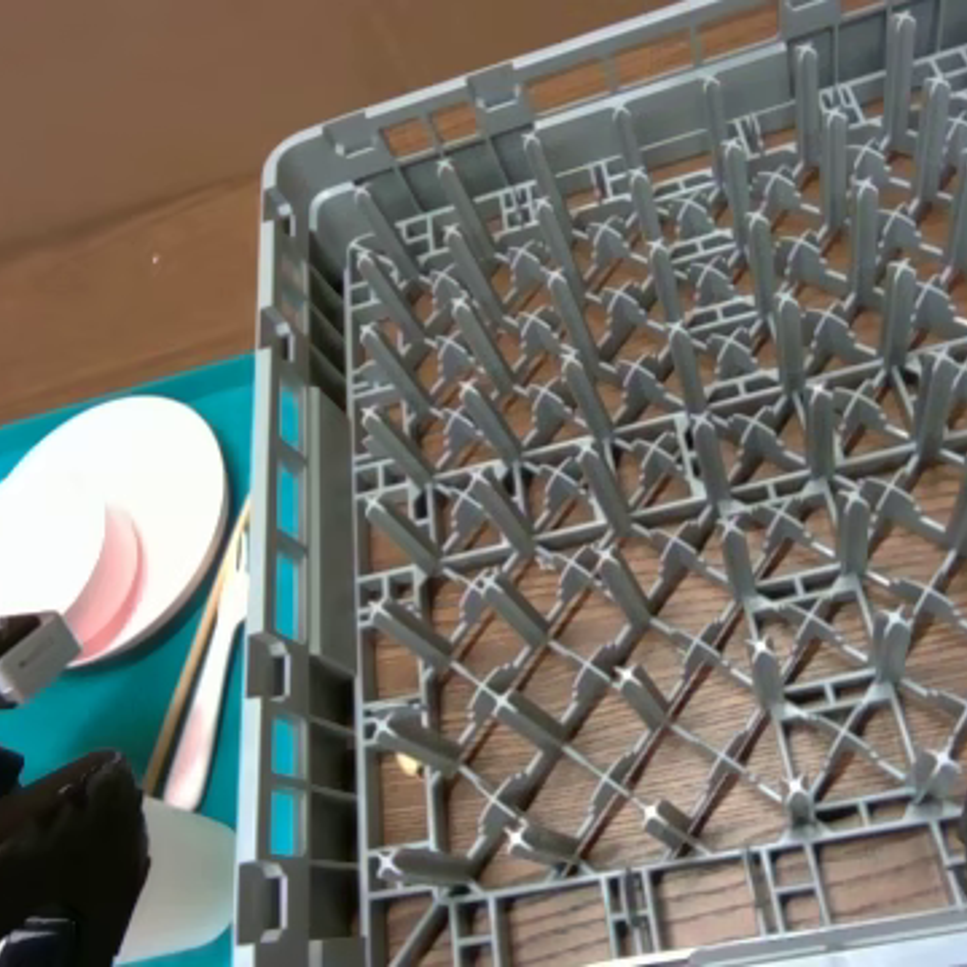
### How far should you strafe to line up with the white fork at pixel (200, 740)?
For the fingers to line up with the white fork at pixel (200, 740), the hand should shift 19.5 centimetres left.

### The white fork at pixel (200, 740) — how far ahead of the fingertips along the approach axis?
Looking down the gripper's axis, the fingertips are behind the white fork at pixel (200, 740) by 29.8 centimetres.

